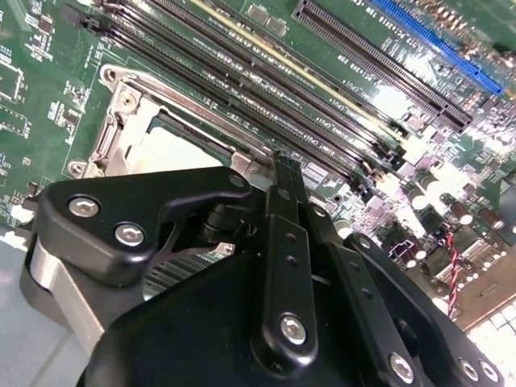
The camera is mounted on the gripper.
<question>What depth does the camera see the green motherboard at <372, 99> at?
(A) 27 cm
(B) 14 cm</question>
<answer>(B)</answer>
